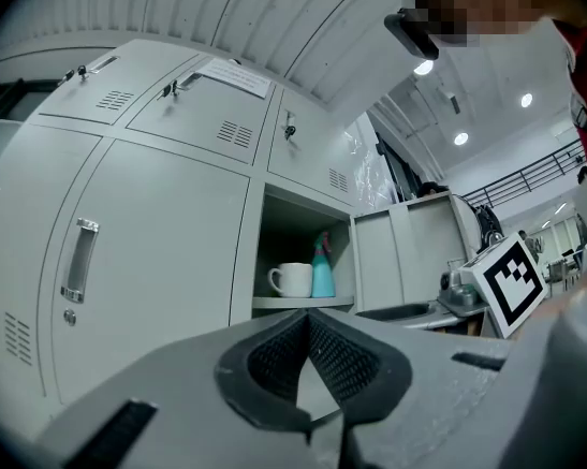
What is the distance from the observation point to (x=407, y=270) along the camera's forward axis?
0.30m

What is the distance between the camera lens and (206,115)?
0.28 metres

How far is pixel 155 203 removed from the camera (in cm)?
19.5

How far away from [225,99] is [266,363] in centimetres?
49.4

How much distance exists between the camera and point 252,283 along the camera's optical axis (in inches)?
9.40

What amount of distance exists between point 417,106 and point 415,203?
17.327ft

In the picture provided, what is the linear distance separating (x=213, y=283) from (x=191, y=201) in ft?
0.42

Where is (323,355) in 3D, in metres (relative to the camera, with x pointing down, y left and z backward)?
(0.072, -0.017, -0.082)

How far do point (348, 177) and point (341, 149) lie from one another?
126 millimetres

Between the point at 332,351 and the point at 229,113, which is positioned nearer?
the point at 332,351

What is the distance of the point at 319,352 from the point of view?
0.09m

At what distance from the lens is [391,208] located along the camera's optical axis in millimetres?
353

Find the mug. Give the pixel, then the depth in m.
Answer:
(293, 280), 0.407 m

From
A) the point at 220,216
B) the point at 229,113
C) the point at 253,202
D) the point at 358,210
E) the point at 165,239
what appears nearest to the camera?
the point at 165,239

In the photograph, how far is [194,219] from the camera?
0.22m

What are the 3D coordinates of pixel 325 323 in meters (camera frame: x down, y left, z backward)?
(0.053, -0.019, -0.088)

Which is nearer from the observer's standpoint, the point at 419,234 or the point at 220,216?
the point at 220,216

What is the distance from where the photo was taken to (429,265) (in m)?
0.28
